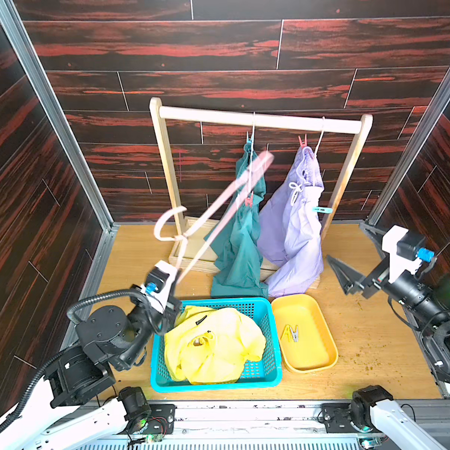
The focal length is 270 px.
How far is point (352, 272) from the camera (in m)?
0.463
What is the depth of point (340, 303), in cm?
97.8
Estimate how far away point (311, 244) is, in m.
0.699
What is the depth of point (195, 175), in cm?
105.1
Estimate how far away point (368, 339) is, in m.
0.900
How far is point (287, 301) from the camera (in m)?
0.913
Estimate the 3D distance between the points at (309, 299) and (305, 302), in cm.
2.0
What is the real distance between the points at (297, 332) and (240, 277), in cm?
26.6
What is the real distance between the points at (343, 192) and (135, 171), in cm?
73.1
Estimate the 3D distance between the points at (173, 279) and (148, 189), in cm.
72.7
